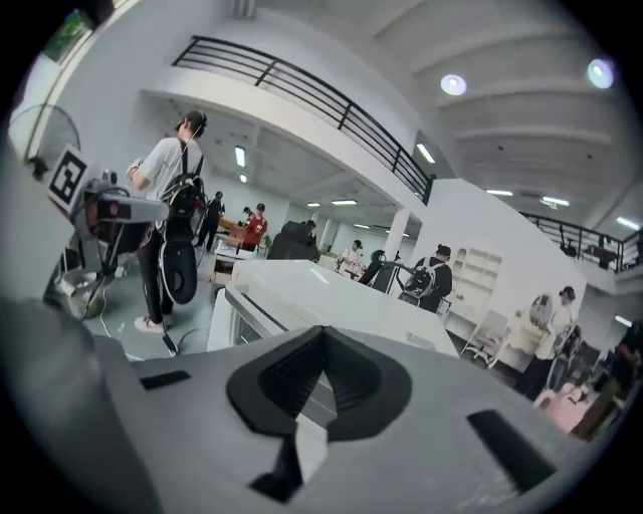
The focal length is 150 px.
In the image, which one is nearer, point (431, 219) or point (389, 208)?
point (431, 219)

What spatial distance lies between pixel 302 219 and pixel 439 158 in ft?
19.377

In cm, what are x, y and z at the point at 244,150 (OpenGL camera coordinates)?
(-164.7, 216.0, -266.2)

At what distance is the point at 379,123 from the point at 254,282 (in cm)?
367.8

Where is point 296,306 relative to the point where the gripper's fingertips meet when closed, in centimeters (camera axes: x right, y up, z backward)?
(-2.9, -2.7, -10.3)

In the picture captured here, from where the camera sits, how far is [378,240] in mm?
7416

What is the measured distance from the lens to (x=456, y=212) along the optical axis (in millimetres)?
2792

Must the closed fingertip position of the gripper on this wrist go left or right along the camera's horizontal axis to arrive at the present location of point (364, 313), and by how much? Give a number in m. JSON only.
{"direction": "right", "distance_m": 0.076}

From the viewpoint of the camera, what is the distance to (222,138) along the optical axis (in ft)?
8.669

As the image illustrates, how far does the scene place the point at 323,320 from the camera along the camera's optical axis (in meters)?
0.190

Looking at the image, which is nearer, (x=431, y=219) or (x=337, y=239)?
(x=431, y=219)

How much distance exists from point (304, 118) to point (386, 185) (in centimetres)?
190.9

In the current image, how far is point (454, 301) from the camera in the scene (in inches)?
96.37

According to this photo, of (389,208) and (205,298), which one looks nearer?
(205,298)

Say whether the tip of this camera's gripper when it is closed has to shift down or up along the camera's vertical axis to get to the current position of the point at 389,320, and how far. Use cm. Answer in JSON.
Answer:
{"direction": "down", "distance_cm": 6.5}

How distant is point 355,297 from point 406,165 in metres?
4.154

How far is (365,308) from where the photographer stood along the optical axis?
0.256m

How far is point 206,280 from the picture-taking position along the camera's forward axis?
1.977 m

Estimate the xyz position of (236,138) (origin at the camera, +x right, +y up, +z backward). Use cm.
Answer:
(-187.4, 249.1, -259.8)

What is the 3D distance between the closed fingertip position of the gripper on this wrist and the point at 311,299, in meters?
0.129

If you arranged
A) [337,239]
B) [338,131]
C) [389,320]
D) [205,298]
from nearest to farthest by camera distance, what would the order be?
[389,320]
[205,298]
[338,131]
[337,239]

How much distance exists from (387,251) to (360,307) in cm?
342.7

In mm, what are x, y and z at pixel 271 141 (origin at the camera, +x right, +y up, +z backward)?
(-998, 2192, -2533)

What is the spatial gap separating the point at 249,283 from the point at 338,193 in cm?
467.8

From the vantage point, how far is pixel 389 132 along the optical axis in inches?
108.35

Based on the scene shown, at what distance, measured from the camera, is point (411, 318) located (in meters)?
0.262

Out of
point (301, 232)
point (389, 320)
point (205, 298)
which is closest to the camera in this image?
point (389, 320)
